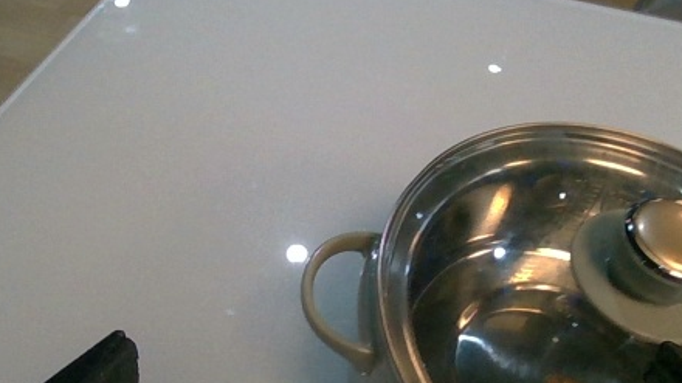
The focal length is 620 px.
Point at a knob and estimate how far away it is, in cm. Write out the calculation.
Position in the image: (679, 239)
Endpoints: (649, 340), (657, 199)
Apparent size = sqrt((657 - 649)**2 + (340 - 199)**2) = 141 px
Actual size ~ 6.0 cm
Depth = focal length * actual size / apparent size = 620 * 6.0 / 141 = 26.4 cm
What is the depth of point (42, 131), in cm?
55.0
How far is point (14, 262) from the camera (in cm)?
45.9
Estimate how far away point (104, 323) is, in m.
0.432
